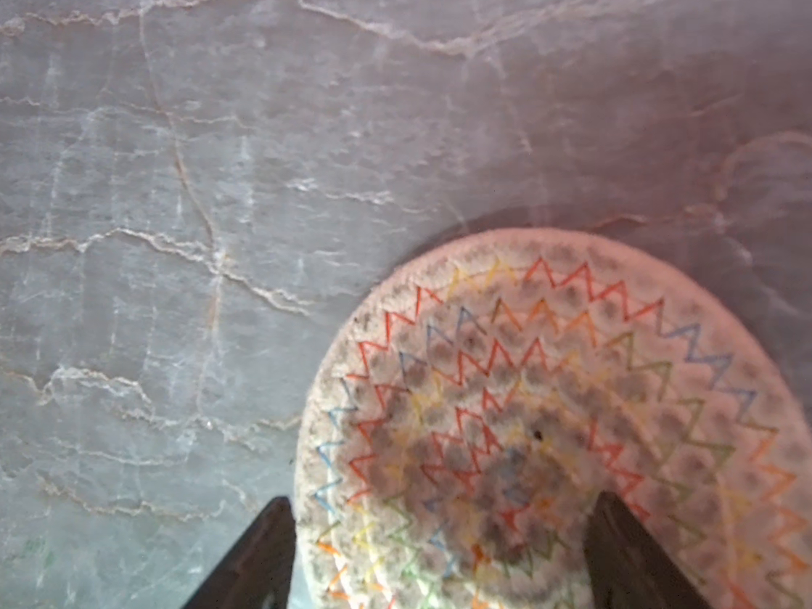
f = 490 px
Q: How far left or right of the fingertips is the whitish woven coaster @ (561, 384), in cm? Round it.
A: Right by 3 centimeters.
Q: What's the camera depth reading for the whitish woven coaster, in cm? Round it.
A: 10 centimeters.
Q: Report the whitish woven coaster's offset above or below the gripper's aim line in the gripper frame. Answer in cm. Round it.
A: Up by 2 centimeters.
